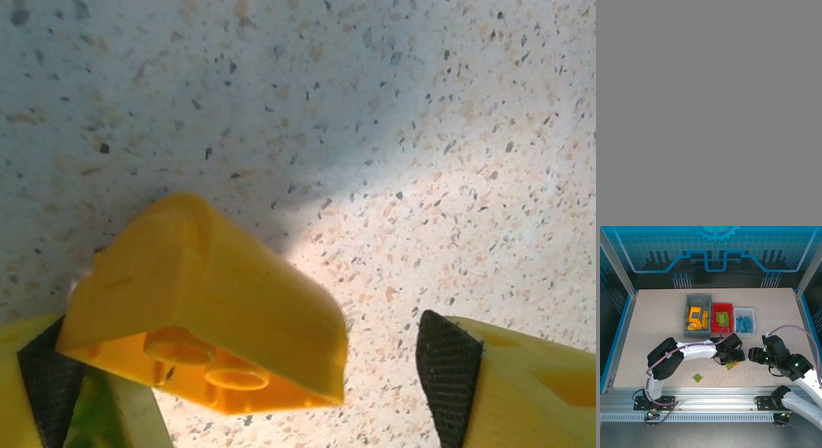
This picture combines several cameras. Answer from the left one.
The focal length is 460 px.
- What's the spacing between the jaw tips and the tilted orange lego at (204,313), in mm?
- about 28 mm
